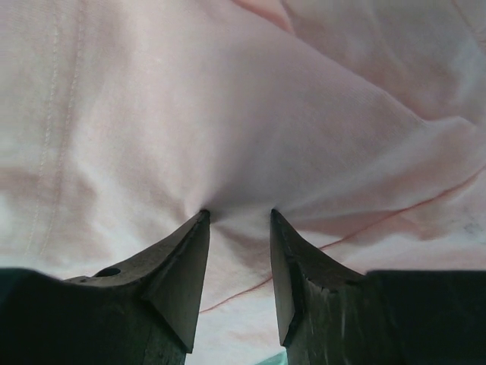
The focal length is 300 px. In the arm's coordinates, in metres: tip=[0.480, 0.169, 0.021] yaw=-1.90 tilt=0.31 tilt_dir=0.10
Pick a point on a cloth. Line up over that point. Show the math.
Cloth: pixel (335, 113)
Going straight down, the gripper lands at: (240, 210)
Offset right in the picture ≈ 0.040 m
Offset up in the picture ≈ 0.053 m
Picture right, in the arm's axes = (cos(yaw), sin(yaw)) = (cos(-1.90), sin(-1.90)) = (-0.323, -0.946)
Picture up, in the arm's axes = (-sin(yaw), cos(yaw)) = (0.946, -0.323)
Move = offset right × picture right + offset up × picture up = 0.040 × (-0.323, -0.946) + 0.053 × (0.946, -0.323) = (0.037, -0.055) m
New position = tip + move = (0.480, 0.169) + (0.037, -0.055) = (0.517, 0.114) m
Length of the move = √(0.037² + (-0.055)²) = 0.066 m
Lined up already (within 0.02 m)? 0.066 ≥ 0.02, so no
